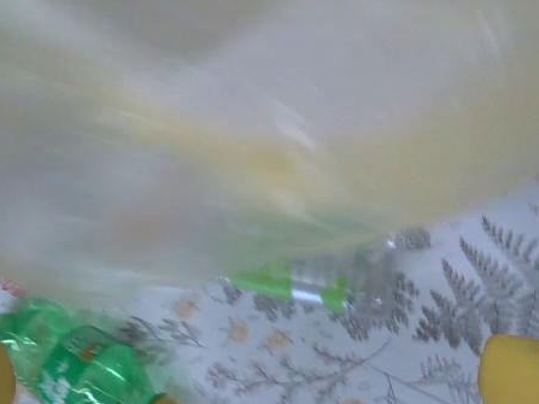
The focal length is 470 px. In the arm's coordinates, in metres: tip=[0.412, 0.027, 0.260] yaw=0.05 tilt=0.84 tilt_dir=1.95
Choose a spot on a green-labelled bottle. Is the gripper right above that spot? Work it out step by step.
Green-labelled bottle: pixel (88, 376)
Going straight down, the gripper lands at: (370, 353)
Offset right in the image ~ -0.177 m
Offset up in the image ~ -0.011 m
Image right, in the arm's axes = (cos(yaw), sin(yaw)) = (cos(0.05), sin(0.05)) = (0.999, 0.050)
Image up, in the arm's axes = (-sin(yaw), cos(yaw)) = (-0.050, 0.999)
Move = offset right * image right + offset up * image up = -0.177 * (0.999, 0.050) + (-0.011) * (-0.050, 0.999) = (-0.176, -0.020) m
Goal = tip + move = (0.412, 0.027) + (-0.176, -0.020) = (0.236, 0.007) m
Distance to move = sqrt((-0.176)**2 + (-0.020)**2) = 0.177 m
Lined up (within 0.02 m)? 0.177 >= 0.02, so no
